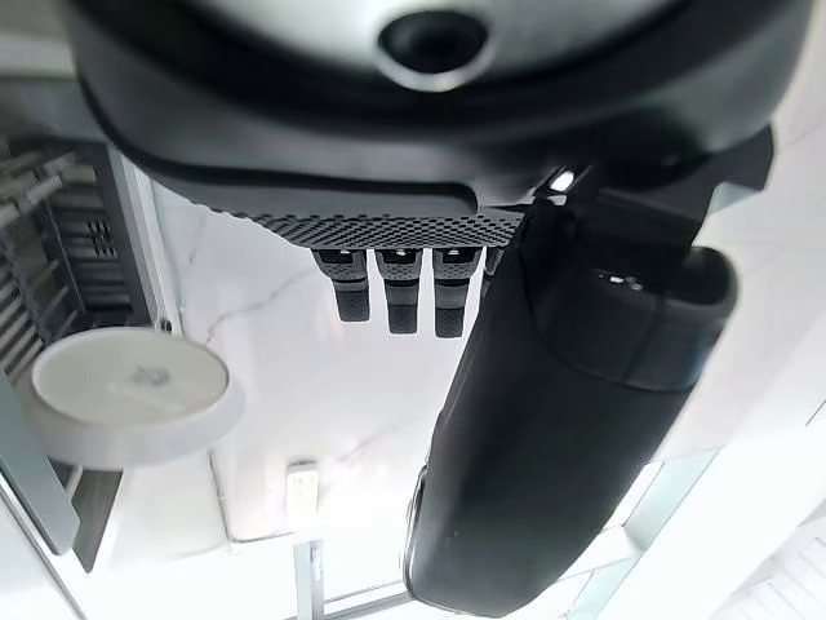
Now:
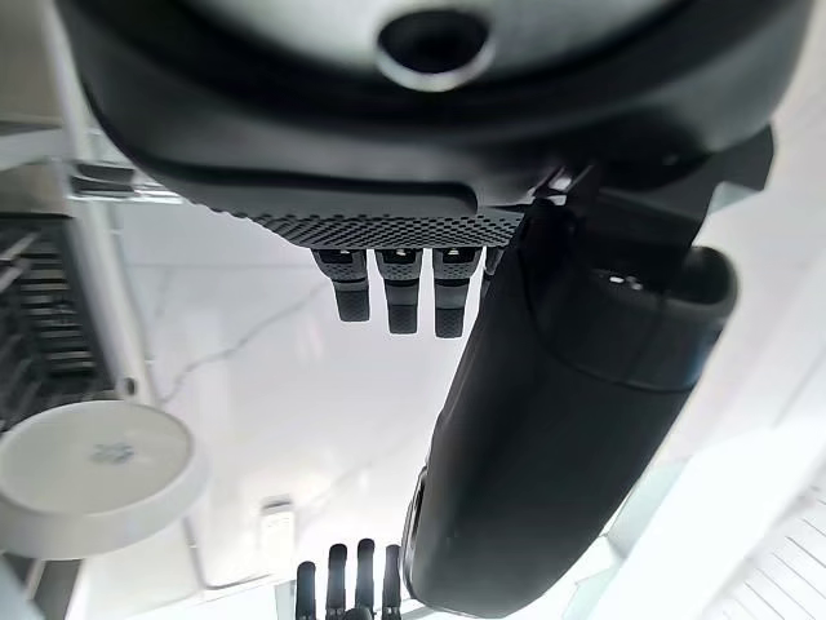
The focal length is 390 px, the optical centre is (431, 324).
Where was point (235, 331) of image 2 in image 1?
[265, 284]
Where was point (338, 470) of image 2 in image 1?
[361, 434]
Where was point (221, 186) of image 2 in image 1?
on the gripper
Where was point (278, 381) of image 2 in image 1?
[305, 338]
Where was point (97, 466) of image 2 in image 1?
[136, 387]
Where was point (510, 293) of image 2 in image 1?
on the gripper
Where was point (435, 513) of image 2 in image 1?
on the gripper
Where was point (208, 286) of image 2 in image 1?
[240, 235]
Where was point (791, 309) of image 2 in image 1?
out of view
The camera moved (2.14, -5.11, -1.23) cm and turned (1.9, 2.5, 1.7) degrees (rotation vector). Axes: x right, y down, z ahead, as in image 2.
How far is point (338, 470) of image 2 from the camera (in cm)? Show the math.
In image 1: (361, 434)
Lens distortion: small
Without the rotation = (361, 434) rotated by (-1.9, -2.5, -1.7) degrees = (346, 451)
Disparity in y = 451 - 470 = -19 px
Pixels from centre = 451 - 324 = 127 px
Depth = (focal length * move down - pixels from centre * move ahead) / disparity = (390 * (-5.11) - 127 * (-1.23)) / (-19) = (-1992.9 - (-156.21)) / (-19) = -1836.69 / (-19) = 96.7 cm
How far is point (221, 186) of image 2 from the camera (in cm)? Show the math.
In image 1: it moves with the camera, so can't triangulate
Estimated depth ~ 6.3 cm
